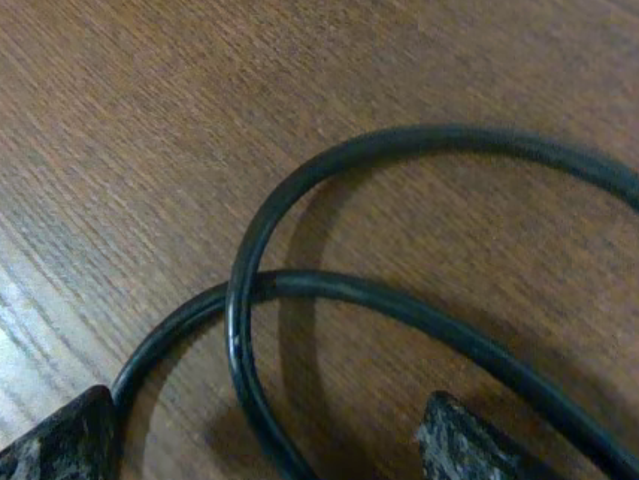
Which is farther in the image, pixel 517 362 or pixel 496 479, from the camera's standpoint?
pixel 517 362

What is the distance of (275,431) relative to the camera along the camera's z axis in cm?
10.2

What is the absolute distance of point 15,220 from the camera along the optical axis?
12.7 cm

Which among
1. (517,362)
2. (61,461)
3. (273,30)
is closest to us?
(61,461)

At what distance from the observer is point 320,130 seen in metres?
0.12

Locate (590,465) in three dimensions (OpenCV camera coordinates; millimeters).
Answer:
(51, 43, 96)

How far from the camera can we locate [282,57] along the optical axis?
0.13 m

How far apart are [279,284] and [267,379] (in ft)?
0.07

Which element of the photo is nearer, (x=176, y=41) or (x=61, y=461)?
(x=61, y=461)

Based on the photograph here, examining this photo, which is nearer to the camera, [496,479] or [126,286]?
[496,479]

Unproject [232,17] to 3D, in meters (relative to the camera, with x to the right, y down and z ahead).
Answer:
(-0.025, -0.062, 0.133)

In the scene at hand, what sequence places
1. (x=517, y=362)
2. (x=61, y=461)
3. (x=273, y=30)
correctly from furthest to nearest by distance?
(x=273, y=30) → (x=517, y=362) → (x=61, y=461)

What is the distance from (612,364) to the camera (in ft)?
0.33

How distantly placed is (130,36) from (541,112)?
4.40 inches

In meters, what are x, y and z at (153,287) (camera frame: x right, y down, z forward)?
(-0.041, 0.012, 0.117)

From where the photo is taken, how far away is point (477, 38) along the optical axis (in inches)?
4.79

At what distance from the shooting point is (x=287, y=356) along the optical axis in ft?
0.36

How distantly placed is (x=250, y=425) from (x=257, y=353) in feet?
0.05

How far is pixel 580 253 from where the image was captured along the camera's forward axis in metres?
0.11

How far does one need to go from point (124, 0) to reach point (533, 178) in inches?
4.88

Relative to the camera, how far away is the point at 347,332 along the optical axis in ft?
0.35

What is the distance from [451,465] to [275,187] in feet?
0.23

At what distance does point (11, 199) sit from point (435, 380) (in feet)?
0.40
